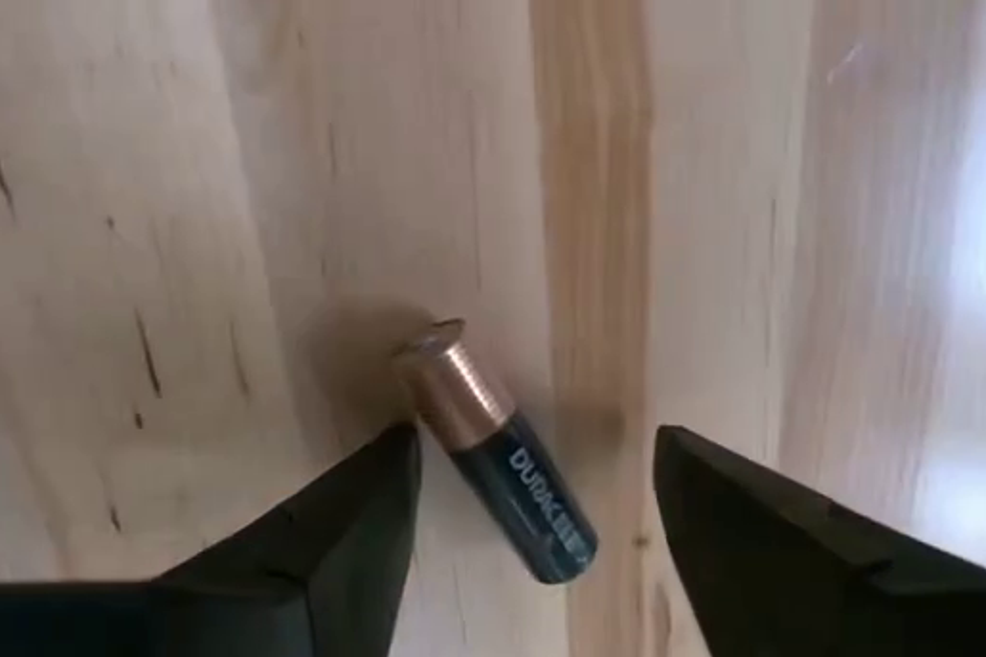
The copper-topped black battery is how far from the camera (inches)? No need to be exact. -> 4
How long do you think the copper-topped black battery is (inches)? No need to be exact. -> 2
